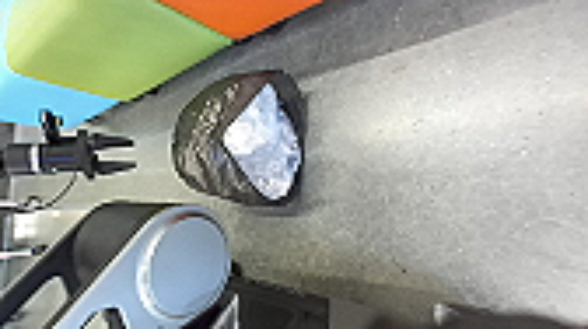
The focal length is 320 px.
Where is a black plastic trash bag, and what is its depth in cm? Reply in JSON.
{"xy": [239, 127], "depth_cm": 61.2}
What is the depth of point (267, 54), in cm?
87.8
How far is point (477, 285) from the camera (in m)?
0.53
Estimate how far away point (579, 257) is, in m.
0.45
